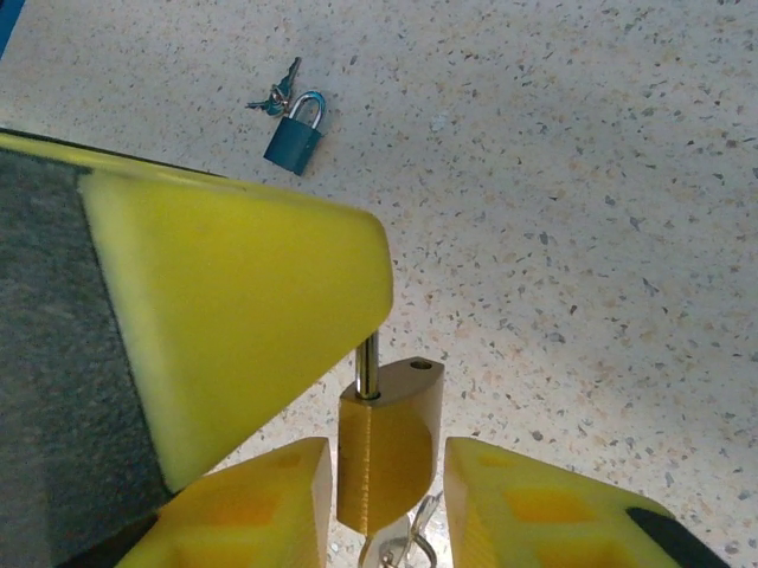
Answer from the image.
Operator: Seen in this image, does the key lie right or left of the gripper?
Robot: left
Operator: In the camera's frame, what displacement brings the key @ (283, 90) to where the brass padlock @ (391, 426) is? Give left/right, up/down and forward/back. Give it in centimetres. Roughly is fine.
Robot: right by 5 cm, down by 13 cm, back by 16 cm
